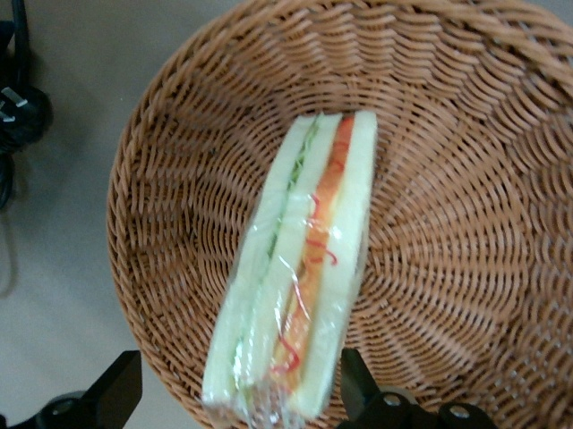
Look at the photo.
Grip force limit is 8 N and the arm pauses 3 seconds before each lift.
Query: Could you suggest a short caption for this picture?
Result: Wrapped sandwich in a wicker basket
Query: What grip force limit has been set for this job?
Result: The grip force limit is 8 N.
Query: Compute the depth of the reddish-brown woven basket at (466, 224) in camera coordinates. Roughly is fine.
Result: About 20 centimeters.
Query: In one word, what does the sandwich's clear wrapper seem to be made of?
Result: Plastic
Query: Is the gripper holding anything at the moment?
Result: No, it looks empty
